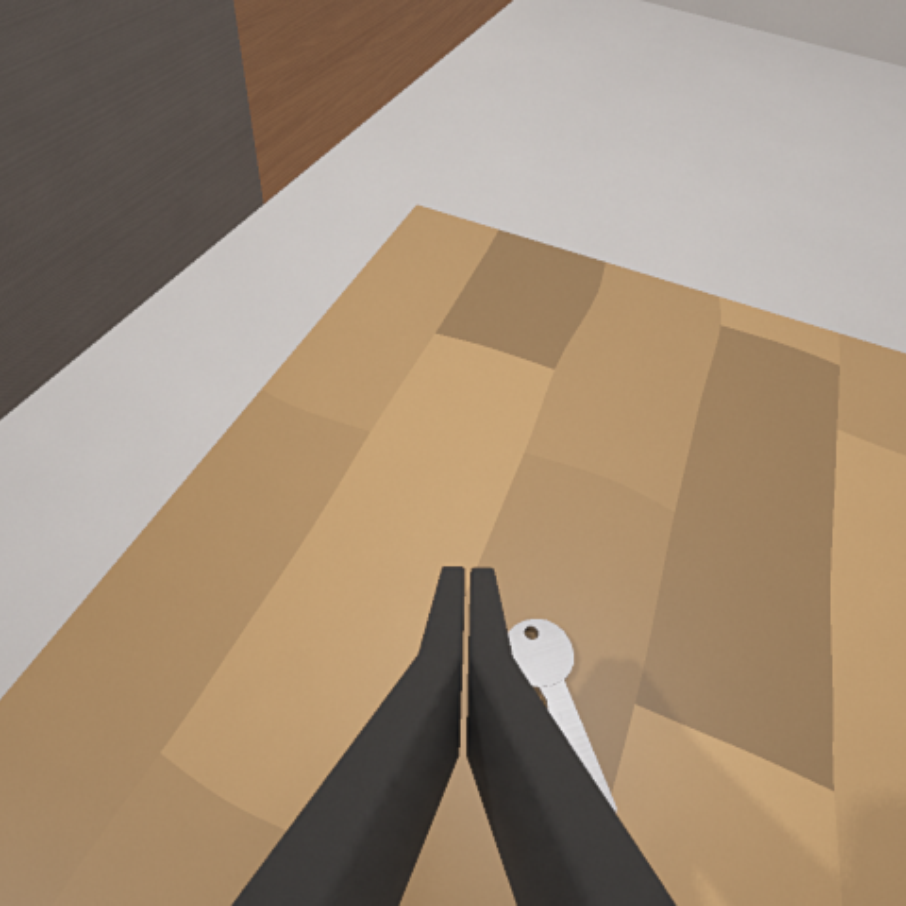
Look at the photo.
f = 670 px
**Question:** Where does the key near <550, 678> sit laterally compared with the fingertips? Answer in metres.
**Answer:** Right by 0.021 m

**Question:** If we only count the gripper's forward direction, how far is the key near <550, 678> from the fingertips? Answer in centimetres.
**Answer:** About 4.0 cm

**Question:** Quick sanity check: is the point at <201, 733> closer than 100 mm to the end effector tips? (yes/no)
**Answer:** Yes

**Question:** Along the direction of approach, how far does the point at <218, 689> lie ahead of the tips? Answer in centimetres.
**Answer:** About 3.3 cm

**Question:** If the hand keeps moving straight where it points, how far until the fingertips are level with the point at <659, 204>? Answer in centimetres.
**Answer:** About 24.7 cm

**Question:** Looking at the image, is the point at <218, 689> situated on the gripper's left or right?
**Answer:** Left

